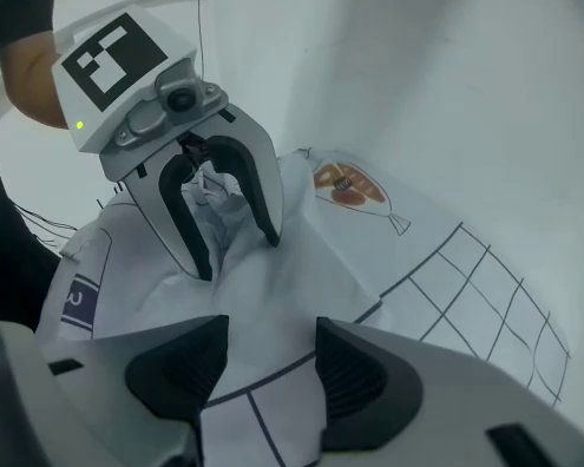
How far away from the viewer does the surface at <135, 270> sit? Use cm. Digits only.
15.2

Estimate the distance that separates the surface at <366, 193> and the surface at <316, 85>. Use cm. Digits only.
30.7

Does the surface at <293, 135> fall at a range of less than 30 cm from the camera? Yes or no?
no

